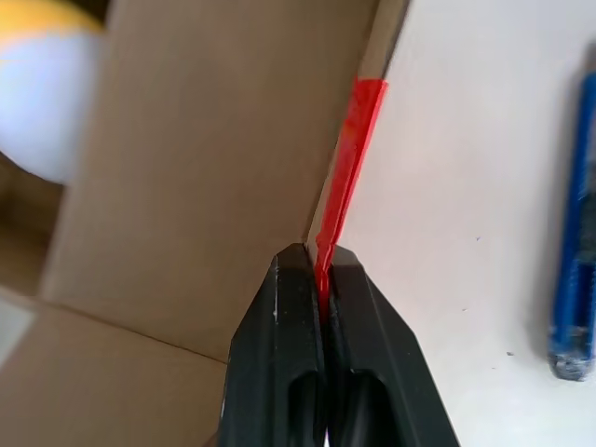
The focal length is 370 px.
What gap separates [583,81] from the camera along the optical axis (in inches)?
5.61

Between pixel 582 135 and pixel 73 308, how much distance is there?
7.91 inches

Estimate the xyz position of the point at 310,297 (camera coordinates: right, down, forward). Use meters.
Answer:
(0.004, 0.014, 0.066)

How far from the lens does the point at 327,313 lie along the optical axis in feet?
0.23

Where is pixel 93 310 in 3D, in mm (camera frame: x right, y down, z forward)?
(-69, 31, 127)

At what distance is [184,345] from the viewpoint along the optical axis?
0.12 m

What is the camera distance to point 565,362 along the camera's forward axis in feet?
0.42

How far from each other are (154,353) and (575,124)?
0.18 meters

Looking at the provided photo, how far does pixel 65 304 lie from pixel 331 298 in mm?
106

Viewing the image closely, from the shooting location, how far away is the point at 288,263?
75 millimetres

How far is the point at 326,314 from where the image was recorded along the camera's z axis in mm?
69

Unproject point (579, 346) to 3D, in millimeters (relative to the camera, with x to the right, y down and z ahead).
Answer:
(102, 44, 126)

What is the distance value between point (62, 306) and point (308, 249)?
0.10 metres

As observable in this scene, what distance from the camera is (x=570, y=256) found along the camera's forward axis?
13.4 cm

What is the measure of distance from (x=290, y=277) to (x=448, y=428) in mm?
35

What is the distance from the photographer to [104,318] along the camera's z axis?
0.414 feet

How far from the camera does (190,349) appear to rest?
0.393ft
